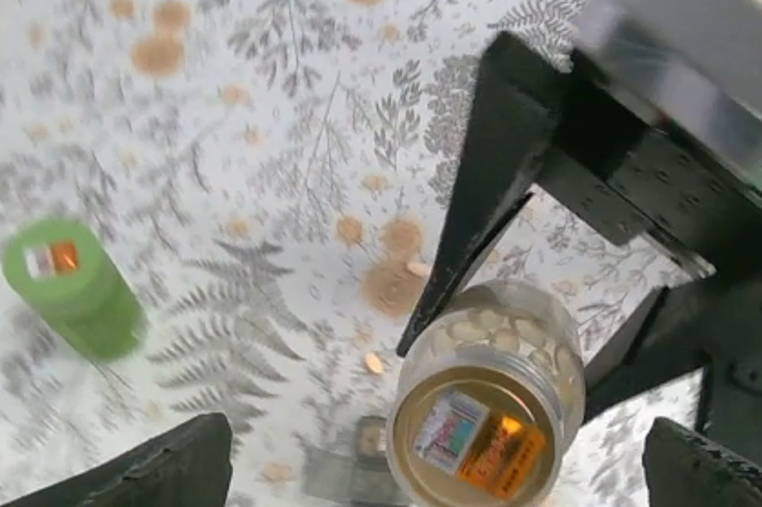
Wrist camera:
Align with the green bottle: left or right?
left
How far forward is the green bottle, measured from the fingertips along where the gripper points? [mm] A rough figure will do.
190 mm
